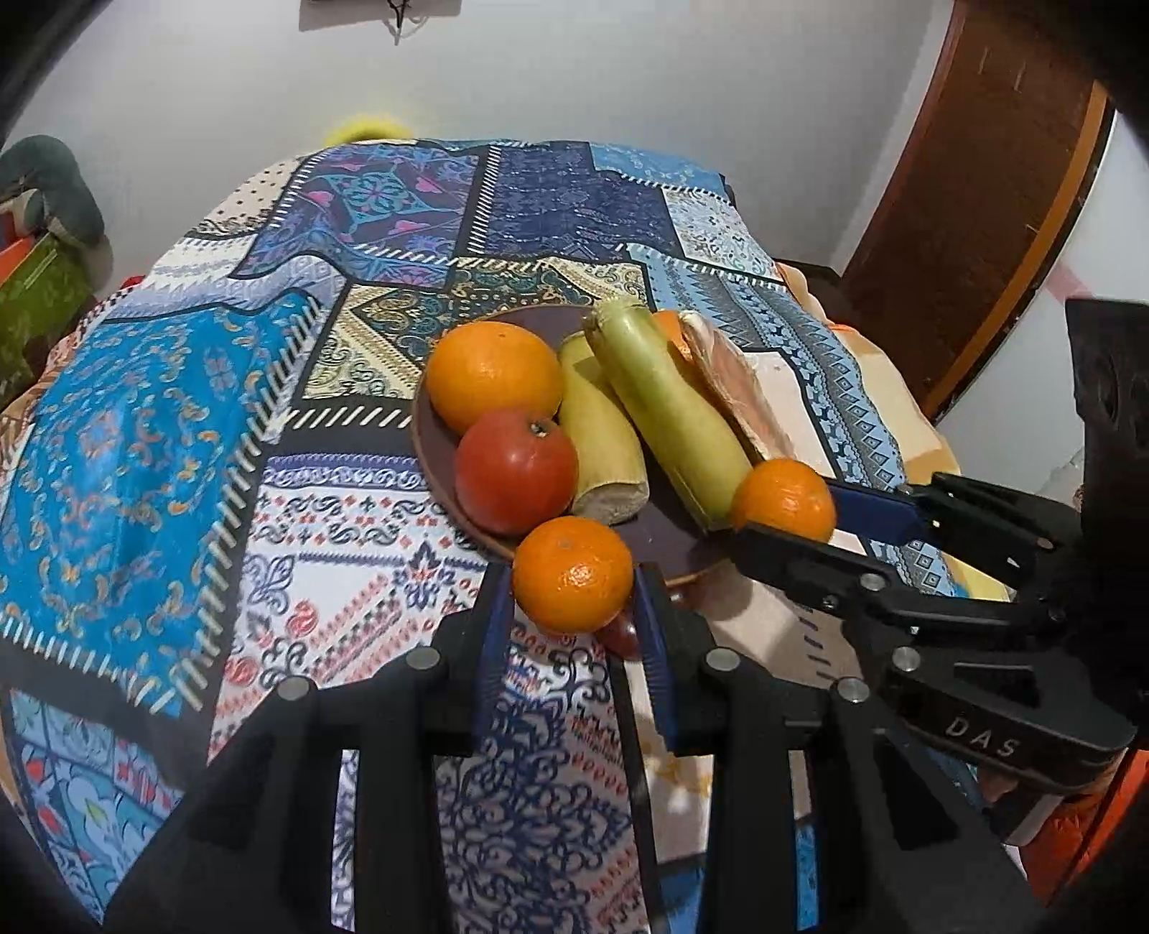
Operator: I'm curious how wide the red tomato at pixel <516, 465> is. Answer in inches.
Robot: around 2 inches
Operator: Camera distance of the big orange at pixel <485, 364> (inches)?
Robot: around 7 inches
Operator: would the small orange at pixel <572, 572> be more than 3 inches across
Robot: no
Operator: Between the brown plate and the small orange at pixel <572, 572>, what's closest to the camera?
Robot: the small orange
